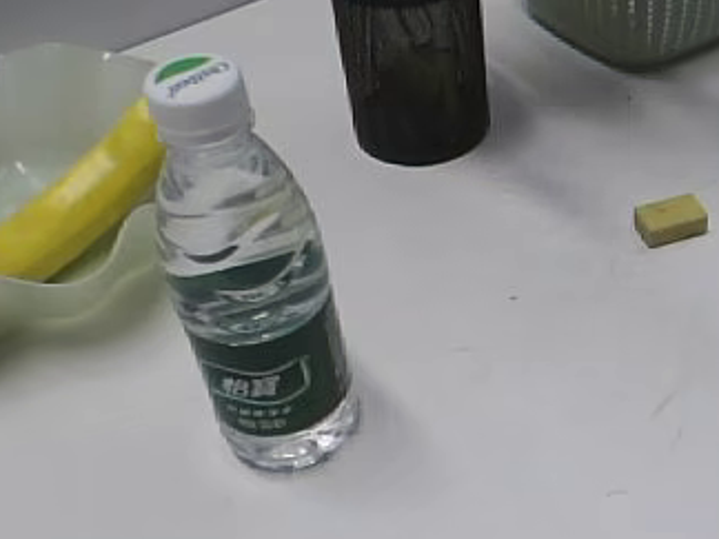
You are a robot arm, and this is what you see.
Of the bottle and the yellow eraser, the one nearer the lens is the bottle.
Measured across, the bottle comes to 5.4 centimetres.
